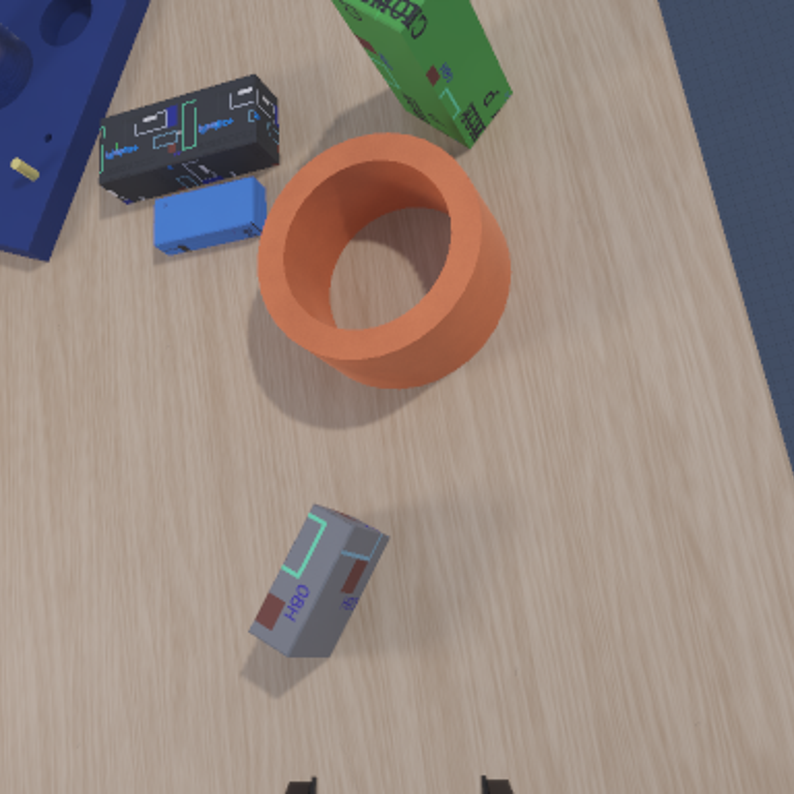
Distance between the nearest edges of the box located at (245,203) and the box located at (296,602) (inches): 5.9
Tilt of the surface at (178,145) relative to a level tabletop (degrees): 0
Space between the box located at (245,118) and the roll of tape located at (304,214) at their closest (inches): 1.9
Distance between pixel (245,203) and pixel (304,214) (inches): 2.3
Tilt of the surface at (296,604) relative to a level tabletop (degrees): 1
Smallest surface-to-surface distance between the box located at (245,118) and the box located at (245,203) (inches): 0.4
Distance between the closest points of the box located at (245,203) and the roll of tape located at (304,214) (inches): 1.2
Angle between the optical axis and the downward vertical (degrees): 25
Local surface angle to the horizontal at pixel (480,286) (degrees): 90
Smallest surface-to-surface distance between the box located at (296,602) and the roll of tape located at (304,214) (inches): 2.3
